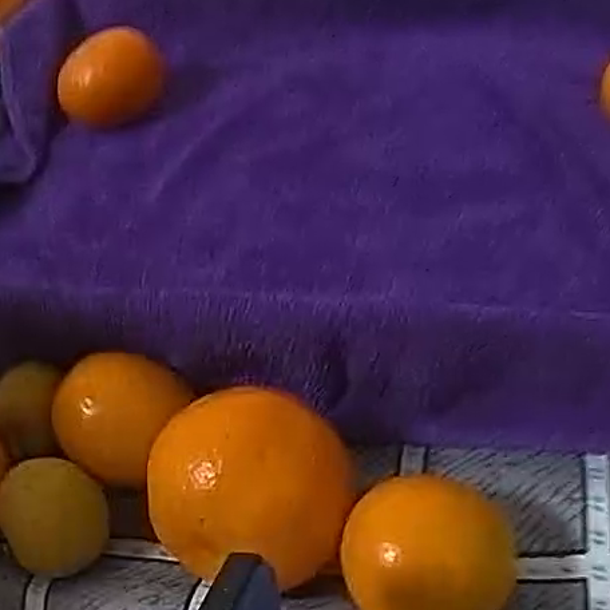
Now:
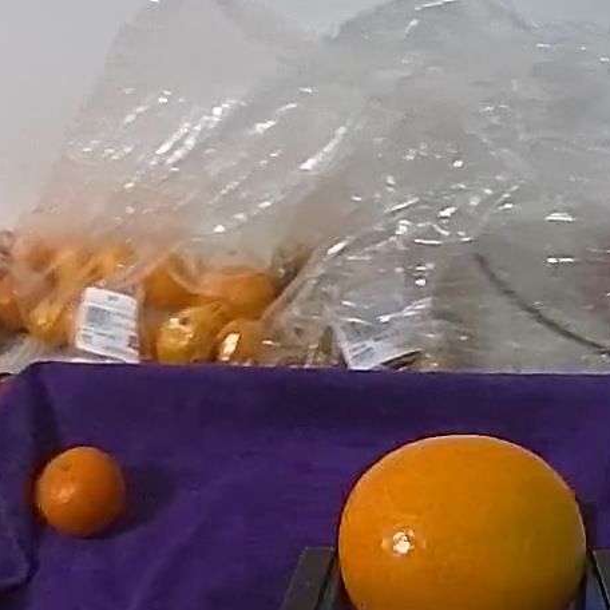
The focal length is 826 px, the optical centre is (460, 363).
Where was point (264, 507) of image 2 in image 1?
[329, 86]
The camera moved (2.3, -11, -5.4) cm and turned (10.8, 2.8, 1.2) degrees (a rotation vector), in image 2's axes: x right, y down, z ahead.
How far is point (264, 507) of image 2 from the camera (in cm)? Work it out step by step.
Same point in image 1: (329, 86)
Lens distortion: too large to triangulate
Depth ≈ 35.9 cm
